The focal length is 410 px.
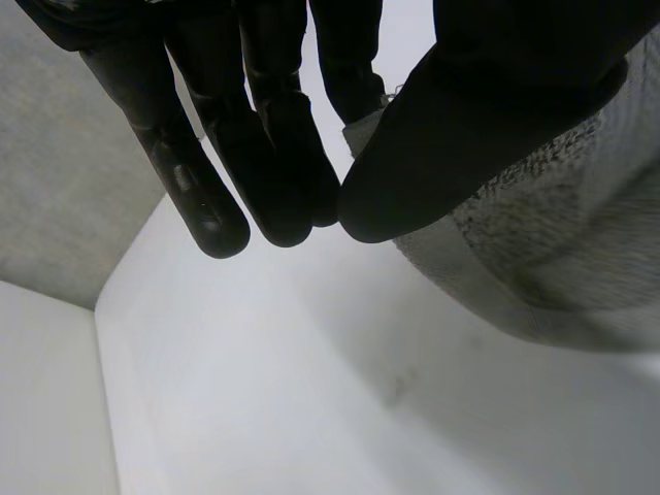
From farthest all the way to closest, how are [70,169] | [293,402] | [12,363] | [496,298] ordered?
[70,169] → [12,363] → [293,402] → [496,298]

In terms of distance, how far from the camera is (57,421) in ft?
1.36

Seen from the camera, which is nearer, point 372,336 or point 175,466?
point 372,336

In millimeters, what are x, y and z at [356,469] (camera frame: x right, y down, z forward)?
(14, 122, 224)

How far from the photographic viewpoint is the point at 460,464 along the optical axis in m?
0.19

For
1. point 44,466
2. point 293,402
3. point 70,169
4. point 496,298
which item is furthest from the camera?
point 70,169

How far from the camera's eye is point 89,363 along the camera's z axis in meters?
0.53

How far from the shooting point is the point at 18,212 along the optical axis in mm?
580

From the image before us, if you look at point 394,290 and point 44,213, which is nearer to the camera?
point 394,290

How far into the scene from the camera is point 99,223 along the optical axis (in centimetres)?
64.2

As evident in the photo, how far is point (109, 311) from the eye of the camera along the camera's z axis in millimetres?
607

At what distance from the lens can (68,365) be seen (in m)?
0.51

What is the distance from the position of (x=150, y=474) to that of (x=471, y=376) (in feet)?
1.03

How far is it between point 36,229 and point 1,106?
17.3 cm

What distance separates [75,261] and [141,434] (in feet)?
1.21

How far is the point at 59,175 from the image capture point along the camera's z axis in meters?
0.59

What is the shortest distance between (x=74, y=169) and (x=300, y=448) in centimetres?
55.6

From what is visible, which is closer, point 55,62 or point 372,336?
point 372,336

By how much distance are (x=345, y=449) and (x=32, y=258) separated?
1.993 feet

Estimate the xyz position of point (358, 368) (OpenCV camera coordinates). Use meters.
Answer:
(0.017, 0.073, 0.250)

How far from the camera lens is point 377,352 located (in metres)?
0.24

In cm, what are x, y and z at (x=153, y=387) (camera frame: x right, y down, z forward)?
(-18.8, 14.4, 42.6)

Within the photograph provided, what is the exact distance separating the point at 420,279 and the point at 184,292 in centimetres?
32.5
